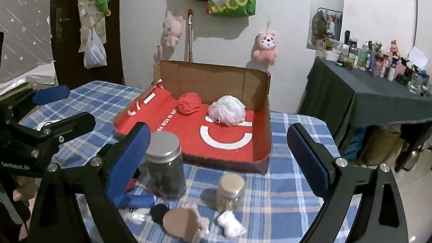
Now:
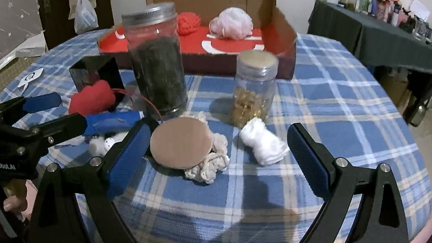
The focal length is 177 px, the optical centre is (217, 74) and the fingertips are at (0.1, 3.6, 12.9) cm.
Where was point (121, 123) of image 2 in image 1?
[141, 203]
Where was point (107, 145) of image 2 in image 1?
[133, 216]
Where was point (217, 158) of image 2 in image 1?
[201, 234]
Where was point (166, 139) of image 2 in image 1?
[172, 221]
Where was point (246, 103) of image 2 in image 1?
[224, 200]
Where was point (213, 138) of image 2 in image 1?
[200, 221]
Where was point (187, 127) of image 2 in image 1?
[185, 216]
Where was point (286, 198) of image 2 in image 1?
out of view
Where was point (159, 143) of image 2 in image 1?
[168, 223]
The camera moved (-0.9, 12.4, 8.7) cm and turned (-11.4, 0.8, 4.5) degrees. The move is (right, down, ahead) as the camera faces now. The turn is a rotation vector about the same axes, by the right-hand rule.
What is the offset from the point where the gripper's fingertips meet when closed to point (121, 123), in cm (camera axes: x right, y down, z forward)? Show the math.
Same point in image 1: (141, 203)
Lens distortion: too large to triangulate
Depth by eye ≈ 16.3 cm
Right of the camera ≈ -10.1 cm
Down from the camera ≈ 5.1 cm
From the fingertips = (right, down, depth) - fingertips = (-10.1, 5.1, 16.3) - (0.1, 3.6, 12.9) = (-10.2, 1.5, 3.4) cm
Would the fingertips close on that exact spot? no
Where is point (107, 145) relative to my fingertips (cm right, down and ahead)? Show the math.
Same point in image 1: (133, 216)
Lens distortion: too large to triangulate
Depth by eye ≈ 14.2 cm
Right of the camera ≈ -10.9 cm
Down from the camera ≈ 7.0 cm
From the fingertips = (right, down, depth) - fingertips = (-10.9, 7.0, 14.2) - (0.1, 3.6, 12.9) = (-11.0, 3.4, 1.3) cm
Would the fingertips close on that exact spot? no
